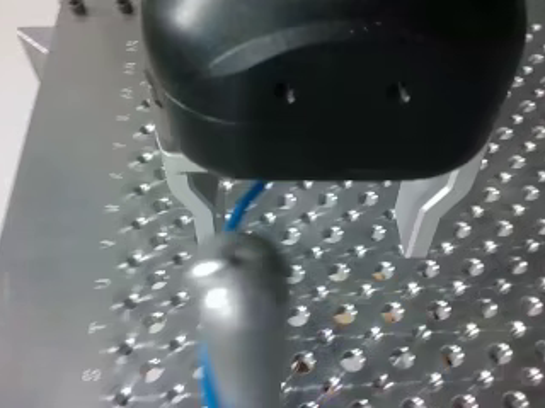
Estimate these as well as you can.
**Question:** Less than 10 centimetres from the camera: is that where the point at 9,238 is? Return a boolean.
**Answer:** False

**Question:** From the camera, how far is the point at 46,221 in centimetres?
**Answer:** 24.3

**Question:** Does the gap between the lens and the point at 438,243 exceed 57 centimetres? Return a boolean.
**Answer:** False

**Question:** nearer the camera? the point at 145,186 or the point at 189,383
**Answer:** point at 189,383

**Question:** So is the point at 172,342 further from the camera than 40 centimetres, would you say? Return a boolean.
**Answer:** False

**Question:** Estimate the camera's range to the point at 395,247. (in centimetres)
**Answer:** 23.8

**Question:** Find the real distance, not the image one, between the point at 395,247 and the point at 189,383. (in centimetres)
**Answer:** 10.9

